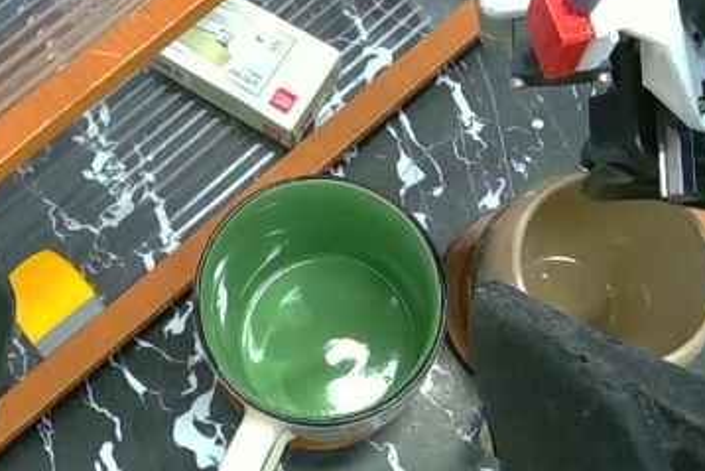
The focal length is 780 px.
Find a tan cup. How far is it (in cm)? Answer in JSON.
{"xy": [615, 269], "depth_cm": 36.5}
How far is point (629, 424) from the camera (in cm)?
8.5
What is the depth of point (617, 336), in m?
0.364
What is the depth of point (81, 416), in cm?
42.3
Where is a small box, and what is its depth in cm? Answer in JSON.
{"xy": [247, 67], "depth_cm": 43.9}
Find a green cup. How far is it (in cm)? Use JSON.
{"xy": [320, 304], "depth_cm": 40.5}
